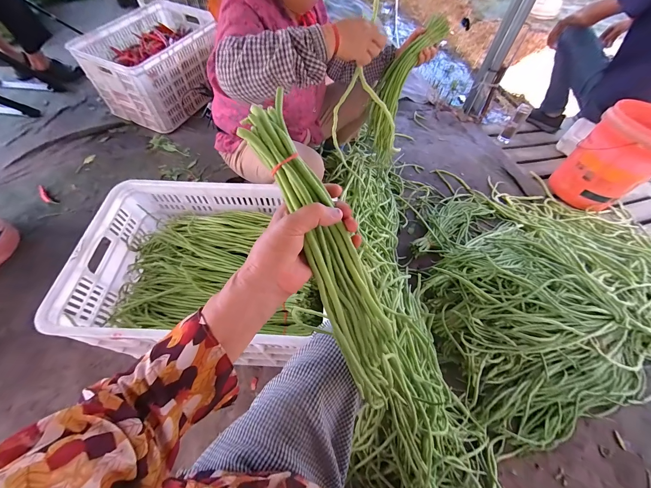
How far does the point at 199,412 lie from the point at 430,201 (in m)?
1.09

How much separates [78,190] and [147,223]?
674 mm

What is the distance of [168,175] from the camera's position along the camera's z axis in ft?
4.19

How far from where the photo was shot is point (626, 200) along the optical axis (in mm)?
1310

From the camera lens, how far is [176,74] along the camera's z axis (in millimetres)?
1325

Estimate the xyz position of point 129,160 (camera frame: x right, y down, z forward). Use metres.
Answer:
(-0.940, -0.402, 1.333)

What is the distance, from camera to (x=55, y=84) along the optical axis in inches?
64.40

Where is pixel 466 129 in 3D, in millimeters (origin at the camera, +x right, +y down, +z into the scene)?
(793, -644, 1555)

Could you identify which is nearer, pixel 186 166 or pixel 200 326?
pixel 200 326

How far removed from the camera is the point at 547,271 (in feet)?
2.53

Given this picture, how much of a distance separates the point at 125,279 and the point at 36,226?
681 mm

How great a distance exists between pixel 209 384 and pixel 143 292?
57.3cm

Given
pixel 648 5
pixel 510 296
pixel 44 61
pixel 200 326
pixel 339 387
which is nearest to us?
pixel 200 326

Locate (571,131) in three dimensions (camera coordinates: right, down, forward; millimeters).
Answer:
(1303, -594, 1470)

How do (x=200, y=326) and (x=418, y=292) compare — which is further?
(x=418, y=292)

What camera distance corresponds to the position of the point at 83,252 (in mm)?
654

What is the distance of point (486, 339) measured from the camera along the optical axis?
761 millimetres

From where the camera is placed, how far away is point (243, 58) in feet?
1.75

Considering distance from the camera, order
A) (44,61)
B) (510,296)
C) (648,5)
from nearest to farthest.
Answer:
(510,296) → (648,5) → (44,61)

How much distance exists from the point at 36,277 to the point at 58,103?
1.20 meters

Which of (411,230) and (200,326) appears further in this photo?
(411,230)

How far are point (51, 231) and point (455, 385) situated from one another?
156.3 centimetres

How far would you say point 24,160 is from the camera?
1.28m
